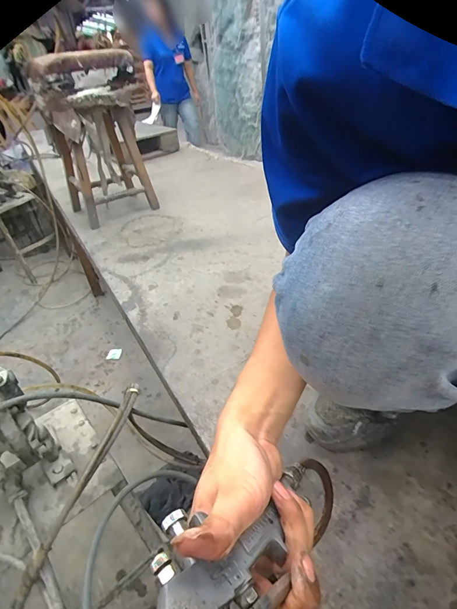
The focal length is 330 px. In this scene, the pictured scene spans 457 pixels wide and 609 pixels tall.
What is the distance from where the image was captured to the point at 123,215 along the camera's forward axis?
1.420 metres

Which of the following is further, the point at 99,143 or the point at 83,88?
the point at 99,143

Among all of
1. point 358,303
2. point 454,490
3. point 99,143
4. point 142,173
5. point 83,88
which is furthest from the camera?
point 142,173

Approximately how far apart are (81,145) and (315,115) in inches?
45.60

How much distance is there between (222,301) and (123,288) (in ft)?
0.975

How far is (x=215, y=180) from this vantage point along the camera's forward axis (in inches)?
67.95

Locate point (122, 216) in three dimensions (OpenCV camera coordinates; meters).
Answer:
(-0.445, -0.369, 1.409)

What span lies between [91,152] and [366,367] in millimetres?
1294

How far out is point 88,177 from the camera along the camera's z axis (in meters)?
1.241

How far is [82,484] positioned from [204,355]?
1.033ft

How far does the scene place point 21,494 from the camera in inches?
21.64

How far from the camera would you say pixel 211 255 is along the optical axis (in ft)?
3.434

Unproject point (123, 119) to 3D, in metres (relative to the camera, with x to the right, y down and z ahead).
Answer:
(-0.372, -0.660, 1.189)

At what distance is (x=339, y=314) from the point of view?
17.6cm

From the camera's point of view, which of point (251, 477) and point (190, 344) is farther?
point (190, 344)

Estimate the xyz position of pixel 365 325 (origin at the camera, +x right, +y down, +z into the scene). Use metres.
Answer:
(0.069, 0.010, 0.168)

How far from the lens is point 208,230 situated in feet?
3.952

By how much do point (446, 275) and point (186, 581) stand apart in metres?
0.201

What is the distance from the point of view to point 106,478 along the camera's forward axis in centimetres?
59.9

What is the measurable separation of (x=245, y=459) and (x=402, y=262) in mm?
171

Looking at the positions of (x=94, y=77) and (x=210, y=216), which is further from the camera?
(x=210, y=216)

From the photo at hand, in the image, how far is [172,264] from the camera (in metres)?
1.043

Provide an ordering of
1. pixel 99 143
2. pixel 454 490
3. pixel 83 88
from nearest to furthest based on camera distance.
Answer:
1. pixel 454 490
2. pixel 83 88
3. pixel 99 143
